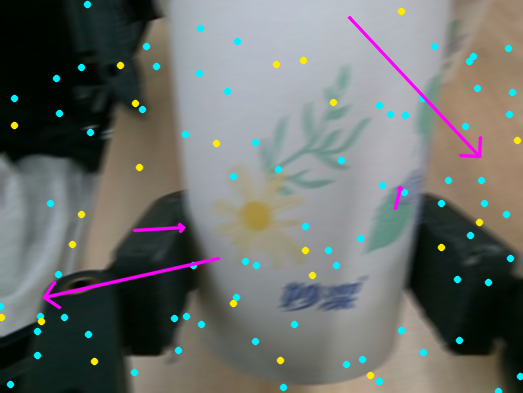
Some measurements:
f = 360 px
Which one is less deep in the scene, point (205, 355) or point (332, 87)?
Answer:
In this photo, of point (205, 355) and point (332, 87), the one closer to the camera is point (332, 87).
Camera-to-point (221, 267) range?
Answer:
From the lens, point (221, 267) is about 79 millimetres away.
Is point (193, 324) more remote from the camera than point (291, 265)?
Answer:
Yes.
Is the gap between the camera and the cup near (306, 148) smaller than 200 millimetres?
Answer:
Yes.
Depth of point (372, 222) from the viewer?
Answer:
The camera depth at point (372, 222) is 70 millimetres.
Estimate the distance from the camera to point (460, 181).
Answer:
In this image, the depth of point (460, 181) is roughly 244 millimetres.
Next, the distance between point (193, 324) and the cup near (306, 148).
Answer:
A straight line from point (193, 324) to the cup near (306, 148) would be 173 millimetres long.
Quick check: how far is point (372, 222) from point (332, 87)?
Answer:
A string stretched from point (372, 222) to point (332, 87) would measure 27 millimetres.
